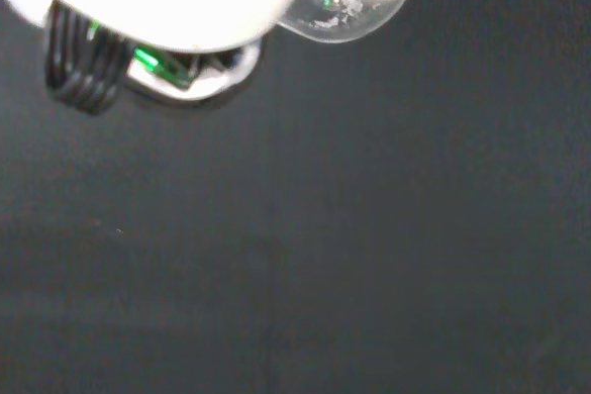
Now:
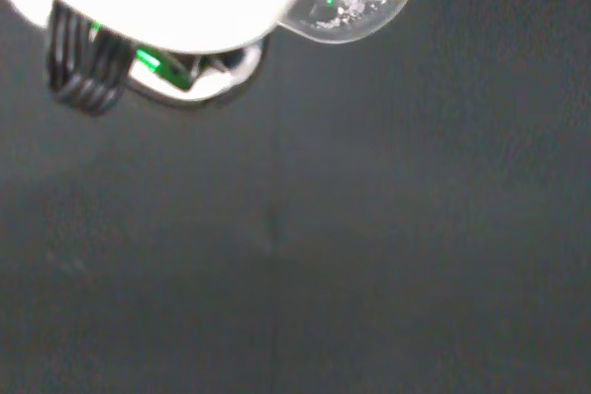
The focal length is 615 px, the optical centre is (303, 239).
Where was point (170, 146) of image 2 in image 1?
[193, 146]
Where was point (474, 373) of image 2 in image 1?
[425, 338]
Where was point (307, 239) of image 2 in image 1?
[299, 227]
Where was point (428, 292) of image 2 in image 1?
[391, 275]
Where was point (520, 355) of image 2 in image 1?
[460, 327]
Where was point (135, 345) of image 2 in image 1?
[163, 294]
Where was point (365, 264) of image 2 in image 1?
[343, 249]
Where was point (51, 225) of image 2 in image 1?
[98, 197]
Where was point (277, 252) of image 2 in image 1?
[275, 234]
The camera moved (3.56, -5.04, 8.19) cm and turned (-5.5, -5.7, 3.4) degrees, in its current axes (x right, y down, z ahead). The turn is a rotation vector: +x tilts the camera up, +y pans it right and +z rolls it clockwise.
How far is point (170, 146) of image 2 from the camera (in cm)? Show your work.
Match in image 1: (193, 146)
Lens distortion: small
With the camera's turn undone = (193, 146) rotated by (5.5, 5.7, -3.4) degrees = (247, 91)
Shift in x = 247 − 170 = 77 px
Pixels from centre = 247 − 303 = -56 px
Depth = (focal length × move right − pixels from centre × move ahead) / shift = (615 × 3.56 − (-56) × 8.19) / 77 = (2189.4 − (-458.64)) / 77 = 2648.04 / 77 = 34.4 cm
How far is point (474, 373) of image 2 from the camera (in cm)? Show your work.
Match in image 1: (425, 338)
Lens distortion: small
With the camera's turn undone = (425, 338) rotated by (5.5, 5.7, -3.4) degrees = (493, 271)
Shift in y = 271 − 373 = -102 px
Pixels from centre = 271 − 239 = 32 px
Depth = (focal length × move down − pixels from centre × move ahead) / shift = (615 × (-5.04) − 32 × 8.19) / (-102) = (-3099.6 − 262.08) / (-102) = -3361.68 / (-102) = 33.0 cm
